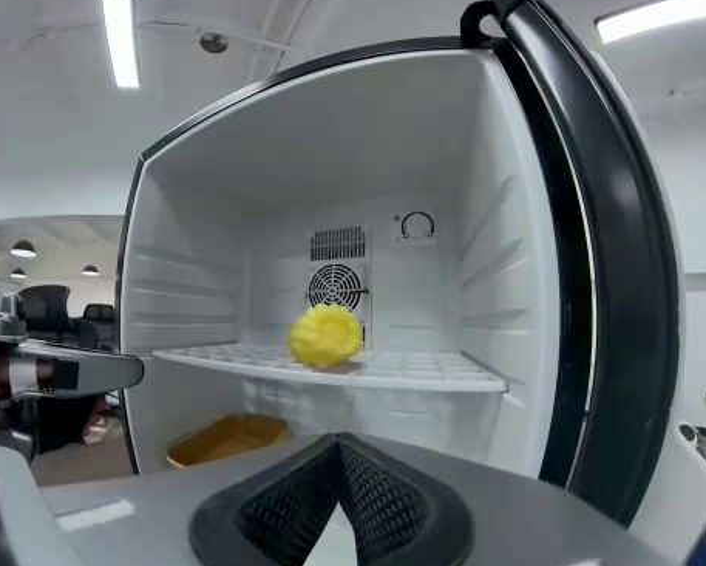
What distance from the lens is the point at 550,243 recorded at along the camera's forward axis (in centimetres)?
10.3

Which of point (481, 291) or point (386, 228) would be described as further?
point (386, 228)

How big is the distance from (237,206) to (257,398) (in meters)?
0.335

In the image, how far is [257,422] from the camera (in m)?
0.325

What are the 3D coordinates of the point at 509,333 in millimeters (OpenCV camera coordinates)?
(104, 31, 138)

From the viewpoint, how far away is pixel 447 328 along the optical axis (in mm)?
302

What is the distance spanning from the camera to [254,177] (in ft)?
0.954

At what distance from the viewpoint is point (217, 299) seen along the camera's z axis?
0.337 metres

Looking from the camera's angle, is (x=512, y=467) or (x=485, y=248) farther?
(x=485, y=248)

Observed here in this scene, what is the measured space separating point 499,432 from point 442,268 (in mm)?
227

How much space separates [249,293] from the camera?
0.397 meters

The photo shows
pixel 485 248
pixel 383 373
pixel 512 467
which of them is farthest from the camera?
pixel 485 248

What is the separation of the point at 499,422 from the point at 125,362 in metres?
0.286

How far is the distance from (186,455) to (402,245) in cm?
42.6

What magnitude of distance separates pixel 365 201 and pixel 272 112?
19.7cm

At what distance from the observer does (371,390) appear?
31.5 cm

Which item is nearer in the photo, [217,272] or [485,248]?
[485,248]

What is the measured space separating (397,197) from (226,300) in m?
0.319

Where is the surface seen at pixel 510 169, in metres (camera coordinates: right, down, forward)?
(0.100, -0.075, 0.130)

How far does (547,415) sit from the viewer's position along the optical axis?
8.8 cm

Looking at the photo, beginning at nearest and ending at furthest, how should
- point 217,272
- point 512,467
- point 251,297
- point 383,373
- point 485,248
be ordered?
point 512,467, point 383,373, point 485,248, point 217,272, point 251,297

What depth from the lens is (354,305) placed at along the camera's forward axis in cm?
34.4

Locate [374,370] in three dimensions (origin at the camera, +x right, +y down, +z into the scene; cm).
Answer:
(1.8, 6.9, 17.7)
